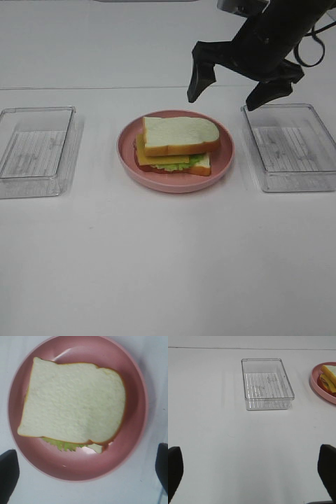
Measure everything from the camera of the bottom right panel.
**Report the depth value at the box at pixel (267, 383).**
55.7 centimetres

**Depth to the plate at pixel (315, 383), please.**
53.0 centimetres

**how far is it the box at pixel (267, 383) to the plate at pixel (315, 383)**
14.9 centimetres

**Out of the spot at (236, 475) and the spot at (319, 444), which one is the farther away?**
the spot at (319, 444)

